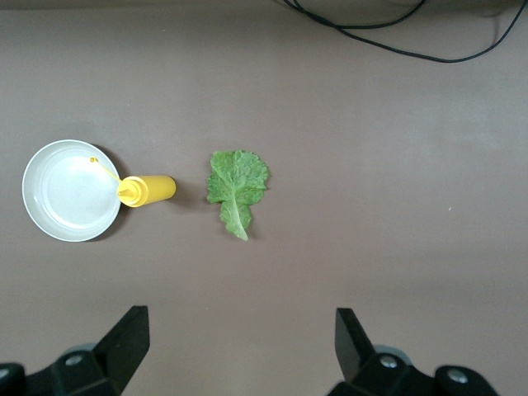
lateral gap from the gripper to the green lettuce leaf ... left: 39 mm
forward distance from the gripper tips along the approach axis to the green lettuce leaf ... 445 mm
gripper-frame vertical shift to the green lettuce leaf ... up: 46 mm
